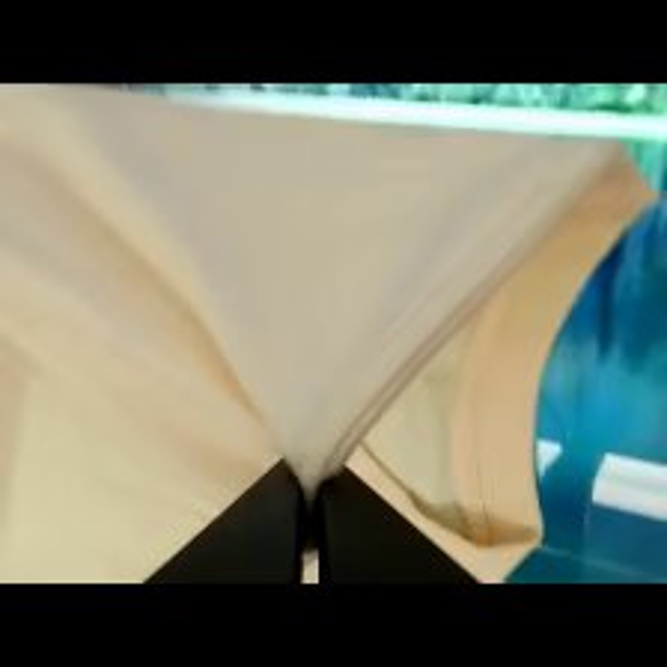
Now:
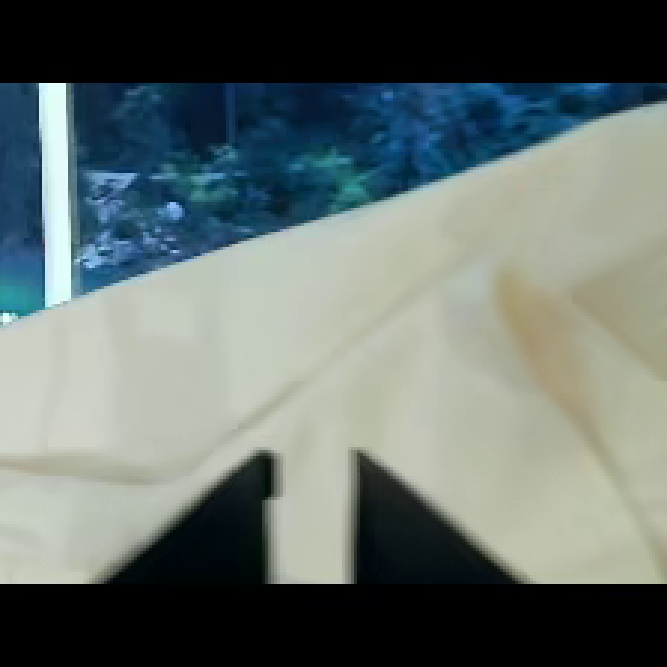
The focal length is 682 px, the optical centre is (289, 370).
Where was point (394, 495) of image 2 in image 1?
on the gripper
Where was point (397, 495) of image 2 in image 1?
on the gripper
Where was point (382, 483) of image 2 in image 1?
on the gripper
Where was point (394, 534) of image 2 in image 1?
on the gripper
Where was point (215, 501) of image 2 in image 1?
on the gripper
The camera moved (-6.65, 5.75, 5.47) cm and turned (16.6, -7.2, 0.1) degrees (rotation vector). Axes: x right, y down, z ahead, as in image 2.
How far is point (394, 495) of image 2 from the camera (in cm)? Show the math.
Same point in image 1: it moves with the camera, so can't triangulate
Depth ~ 14.0 cm
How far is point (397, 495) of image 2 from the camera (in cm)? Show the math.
Same point in image 1: it moves with the camera, so can't triangulate
Depth ~ 14.0 cm
